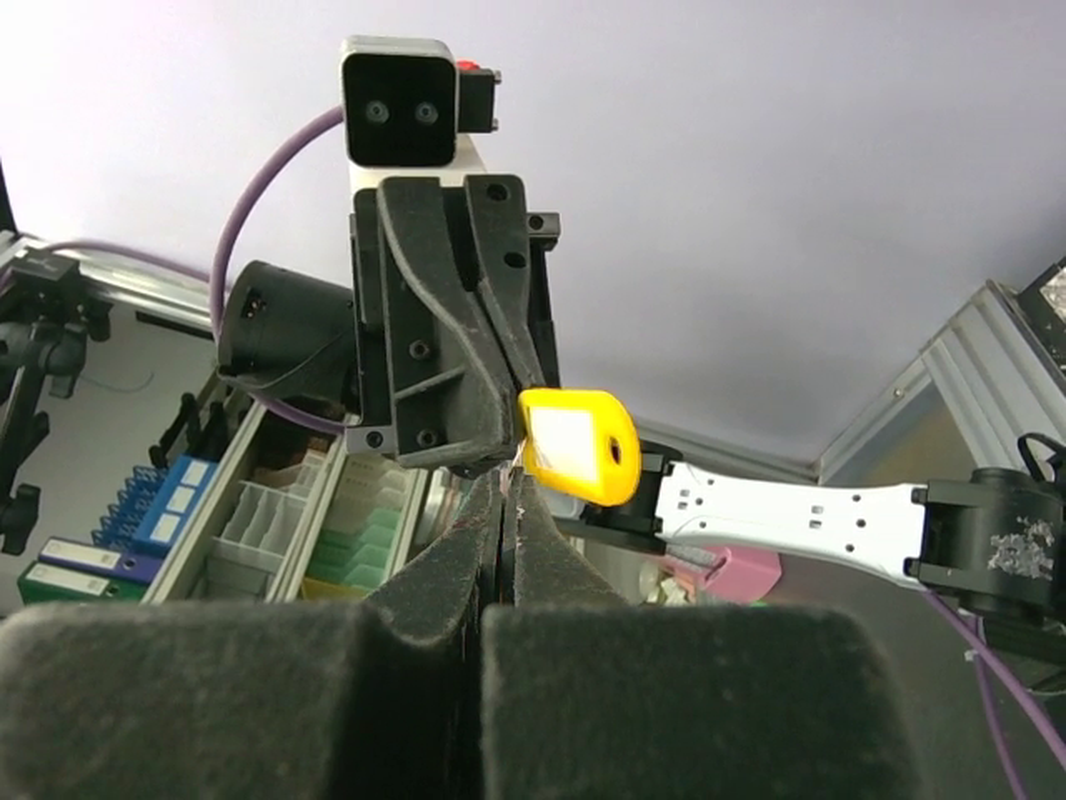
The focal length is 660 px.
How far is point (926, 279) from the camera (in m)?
0.617
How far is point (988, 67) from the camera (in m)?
0.481
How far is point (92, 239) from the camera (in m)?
0.671
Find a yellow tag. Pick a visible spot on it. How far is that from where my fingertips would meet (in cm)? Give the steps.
Where the fingertips would meet: at (510, 490), depth ≈ 14.9 cm
Yellow tag: at (583, 442), depth ≈ 12.7 cm
Ahead = object depth - fingertip depth = 12.7 - 14.9 = -2.2 cm
Right of the fingertips ≈ 1.5 cm
Down from the fingertips ≈ -1.2 cm
Distance = sqrt(ahead^2 + right^2 + down^2) = sqrt((-2.2)^2 + 1.5^2 + (-1.2)^2) = 2.9 cm
